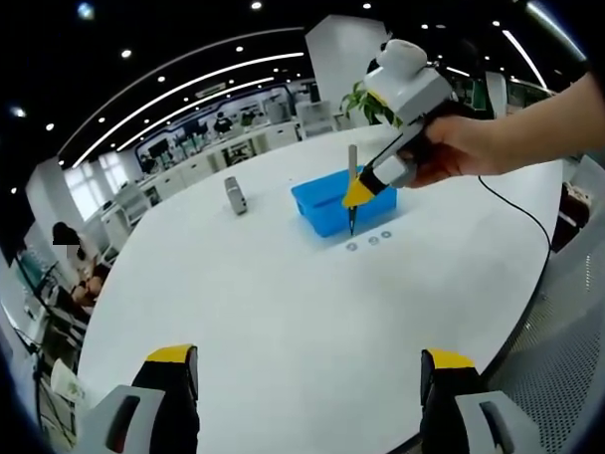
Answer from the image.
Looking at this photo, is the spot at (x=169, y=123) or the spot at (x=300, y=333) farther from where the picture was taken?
The spot at (x=169, y=123)
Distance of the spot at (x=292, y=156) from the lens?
0.817 meters
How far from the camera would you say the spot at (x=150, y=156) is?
4.087 meters
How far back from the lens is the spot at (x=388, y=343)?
0.164 meters
